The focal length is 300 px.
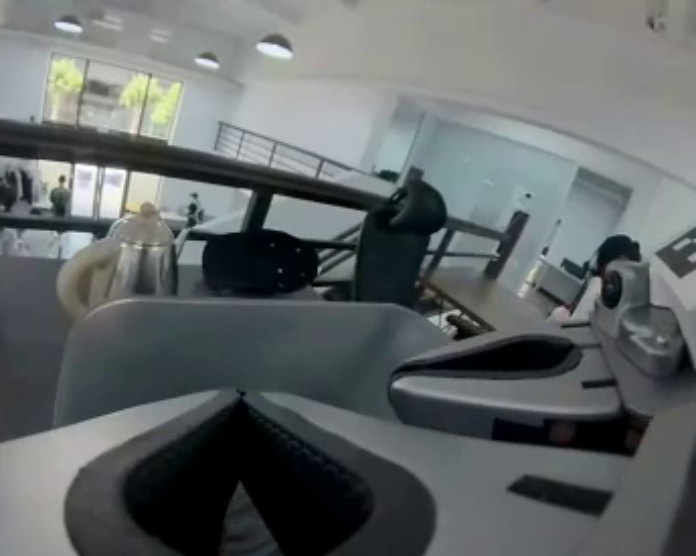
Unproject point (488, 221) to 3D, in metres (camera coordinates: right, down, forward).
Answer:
(2.270, -0.844, 4.979)

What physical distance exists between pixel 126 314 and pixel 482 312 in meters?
1.51

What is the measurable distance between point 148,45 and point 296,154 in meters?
3.78

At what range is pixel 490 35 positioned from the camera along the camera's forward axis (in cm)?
308.4

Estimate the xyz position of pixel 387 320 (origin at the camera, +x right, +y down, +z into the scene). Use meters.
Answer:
(0.048, 0.050, 0.381)

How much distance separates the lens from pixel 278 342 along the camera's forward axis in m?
0.29

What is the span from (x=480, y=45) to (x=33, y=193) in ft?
28.84

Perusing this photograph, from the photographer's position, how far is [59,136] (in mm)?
390

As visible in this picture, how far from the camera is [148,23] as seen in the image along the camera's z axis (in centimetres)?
361.9

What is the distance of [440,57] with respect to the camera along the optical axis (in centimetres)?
350.1

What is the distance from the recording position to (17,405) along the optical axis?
0.21 metres

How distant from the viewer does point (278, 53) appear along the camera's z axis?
3571 millimetres

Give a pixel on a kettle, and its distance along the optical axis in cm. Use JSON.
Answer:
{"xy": [136, 257], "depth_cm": 35.6}

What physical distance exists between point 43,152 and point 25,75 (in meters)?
6.93

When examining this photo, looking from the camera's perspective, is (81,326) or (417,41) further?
(417,41)

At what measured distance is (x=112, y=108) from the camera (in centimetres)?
433.8

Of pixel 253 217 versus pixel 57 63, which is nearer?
pixel 253 217

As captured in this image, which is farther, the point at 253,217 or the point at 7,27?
the point at 7,27
